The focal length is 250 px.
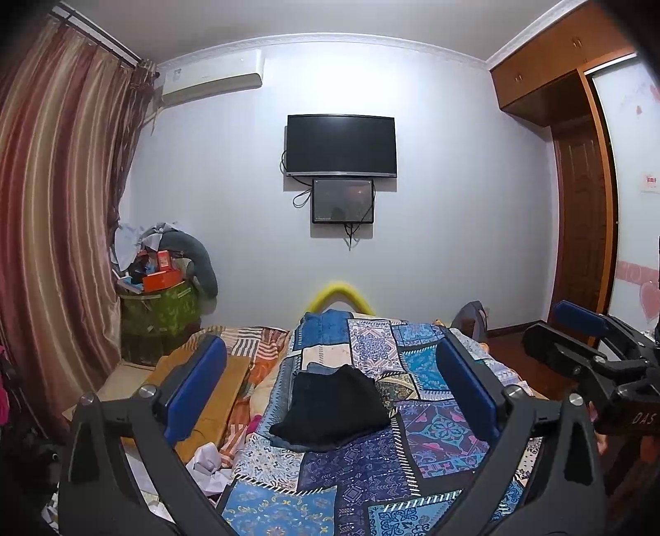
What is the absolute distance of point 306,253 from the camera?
1691 millimetres

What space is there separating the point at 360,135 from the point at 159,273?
4.954 ft

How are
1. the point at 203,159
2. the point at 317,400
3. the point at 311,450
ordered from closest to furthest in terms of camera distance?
the point at 311,450 → the point at 317,400 → the point at 203,159

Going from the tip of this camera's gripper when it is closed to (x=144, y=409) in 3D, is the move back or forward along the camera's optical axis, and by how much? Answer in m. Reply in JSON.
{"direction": "back", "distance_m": 0.073}

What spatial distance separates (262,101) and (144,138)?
1069 mm

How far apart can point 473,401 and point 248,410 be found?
0.724m

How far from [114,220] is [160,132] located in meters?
0.783

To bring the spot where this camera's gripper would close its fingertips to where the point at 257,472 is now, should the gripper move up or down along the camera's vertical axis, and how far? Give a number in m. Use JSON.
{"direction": "down", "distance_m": 0.342}

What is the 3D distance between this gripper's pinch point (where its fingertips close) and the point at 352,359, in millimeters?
718

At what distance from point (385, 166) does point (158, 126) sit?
1.826 meters

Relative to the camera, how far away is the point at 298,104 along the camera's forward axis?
151.3cm

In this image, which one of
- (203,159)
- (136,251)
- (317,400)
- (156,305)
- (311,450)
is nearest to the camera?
(311,450)

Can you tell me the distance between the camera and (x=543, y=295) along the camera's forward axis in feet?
6.094

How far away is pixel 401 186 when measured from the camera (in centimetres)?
164.1

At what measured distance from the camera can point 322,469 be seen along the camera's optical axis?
0.365m

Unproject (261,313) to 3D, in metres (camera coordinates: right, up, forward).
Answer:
(-0.498, -0.335, 1.738)

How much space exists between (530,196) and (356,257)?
1.694 meters

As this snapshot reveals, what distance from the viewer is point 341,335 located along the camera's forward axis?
0.886 m

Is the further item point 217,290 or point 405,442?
point 217,290

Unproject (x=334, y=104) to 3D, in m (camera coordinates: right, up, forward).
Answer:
(0.023, 1.134, 1.524)

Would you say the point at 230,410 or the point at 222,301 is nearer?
the point at 230,410

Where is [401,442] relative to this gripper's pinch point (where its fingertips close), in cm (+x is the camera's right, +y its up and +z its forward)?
(13.0, -29.3, 24.7)

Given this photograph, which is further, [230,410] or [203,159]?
[203,159]

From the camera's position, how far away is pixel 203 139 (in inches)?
60.08

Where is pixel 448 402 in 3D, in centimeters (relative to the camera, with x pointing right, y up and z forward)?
(28.7, -33.3, 51.0)

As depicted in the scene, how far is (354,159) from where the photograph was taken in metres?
1.533

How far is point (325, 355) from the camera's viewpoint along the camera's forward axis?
799 millimetres
